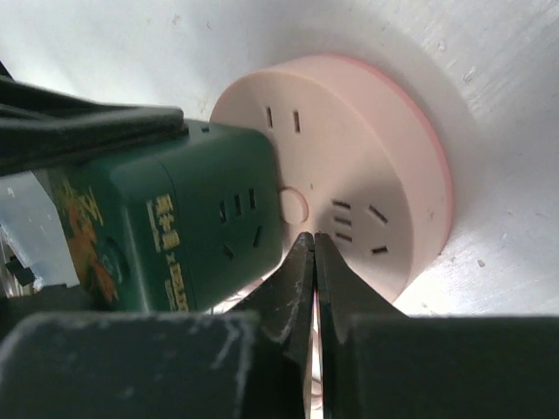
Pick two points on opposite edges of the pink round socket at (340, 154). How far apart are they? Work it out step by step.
Actual span ≈ 7.8 cm
Edge pixels: (283, 63), (416, 276)
Apparent span = √((416 − 283)² + (276 − 63)²) = 251 px
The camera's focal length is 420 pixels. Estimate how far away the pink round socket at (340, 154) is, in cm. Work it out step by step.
Depth = focal length × actual span / apparent span = 420 × 7.8 / 251 = 13.1 cm
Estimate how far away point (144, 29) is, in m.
0.219
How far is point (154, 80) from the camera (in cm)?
23.2
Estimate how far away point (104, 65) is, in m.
0.262
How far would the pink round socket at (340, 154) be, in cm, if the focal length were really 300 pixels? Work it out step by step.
Depth = focal length × actual span / apparent span = 300 × 7.8 / 251 = 9.3 cm
